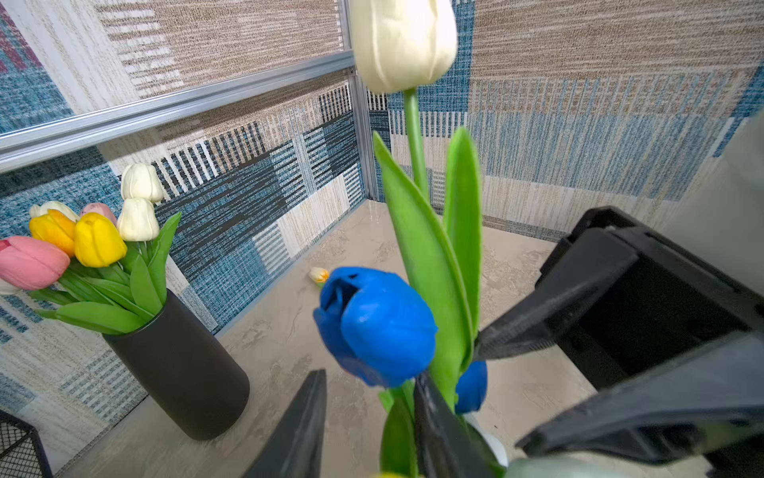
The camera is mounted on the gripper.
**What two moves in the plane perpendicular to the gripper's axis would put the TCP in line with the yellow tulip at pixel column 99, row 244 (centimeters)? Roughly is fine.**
Left: 23 centimeters, down: 3 centimeters

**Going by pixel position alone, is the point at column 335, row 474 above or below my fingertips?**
Below

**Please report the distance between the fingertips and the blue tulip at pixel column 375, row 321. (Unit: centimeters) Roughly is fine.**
4 centimeters

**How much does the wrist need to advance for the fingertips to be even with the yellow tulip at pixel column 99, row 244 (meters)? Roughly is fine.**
0.15 meters

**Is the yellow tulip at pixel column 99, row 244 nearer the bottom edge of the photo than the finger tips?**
No

